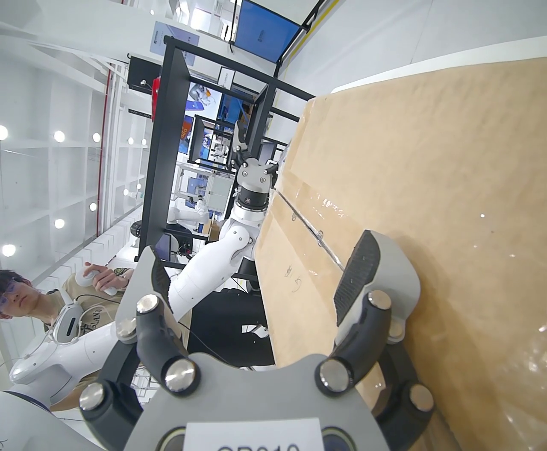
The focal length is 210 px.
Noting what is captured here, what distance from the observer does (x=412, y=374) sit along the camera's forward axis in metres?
0.072

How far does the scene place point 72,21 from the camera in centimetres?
263.4

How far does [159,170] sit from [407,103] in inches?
32.31

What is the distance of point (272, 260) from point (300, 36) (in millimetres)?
4108

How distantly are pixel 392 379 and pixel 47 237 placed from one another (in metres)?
5.493

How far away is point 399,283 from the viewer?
0.078 metres

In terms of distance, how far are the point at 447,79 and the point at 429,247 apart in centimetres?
8.0

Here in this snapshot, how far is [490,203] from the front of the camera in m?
0.066

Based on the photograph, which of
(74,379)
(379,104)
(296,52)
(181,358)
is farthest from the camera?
(296,52)

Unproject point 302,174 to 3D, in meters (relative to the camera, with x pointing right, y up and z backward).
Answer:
(0.041, 0.059, -0.230)

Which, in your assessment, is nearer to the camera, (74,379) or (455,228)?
(455,228)

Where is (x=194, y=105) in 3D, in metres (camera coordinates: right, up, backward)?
(-1.102, 1.916, -3.149)

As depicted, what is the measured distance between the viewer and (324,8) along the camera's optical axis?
2.324 m

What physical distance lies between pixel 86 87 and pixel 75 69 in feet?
1.456

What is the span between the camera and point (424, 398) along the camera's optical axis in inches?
2.47

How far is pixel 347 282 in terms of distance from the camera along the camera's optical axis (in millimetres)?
92

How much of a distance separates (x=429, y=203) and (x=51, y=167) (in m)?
5.274

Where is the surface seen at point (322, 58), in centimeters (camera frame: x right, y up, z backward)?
(62.6, 185.4, -212.5)

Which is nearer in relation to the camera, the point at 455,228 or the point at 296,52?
the point at 455,228

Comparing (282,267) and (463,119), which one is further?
(282,267)

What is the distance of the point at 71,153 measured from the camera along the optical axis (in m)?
3.897

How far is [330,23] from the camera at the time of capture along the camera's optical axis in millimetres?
2082

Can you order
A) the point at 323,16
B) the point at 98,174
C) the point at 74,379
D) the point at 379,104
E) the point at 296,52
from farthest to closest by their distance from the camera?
1. the point at 98,174
2. the point at 296,52
3. the point at 323,16
4. the point at 74,379
5. the point at 379,104
